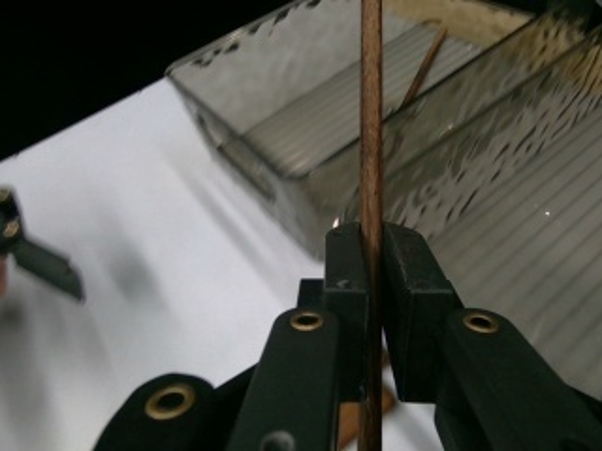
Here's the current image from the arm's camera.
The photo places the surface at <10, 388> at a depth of 24.9 centimeters.
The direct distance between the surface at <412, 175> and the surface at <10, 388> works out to 25.8 centimeters.
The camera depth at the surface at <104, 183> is 34.6 centimeters.
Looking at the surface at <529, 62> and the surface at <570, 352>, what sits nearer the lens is the surface at <570, 352>.
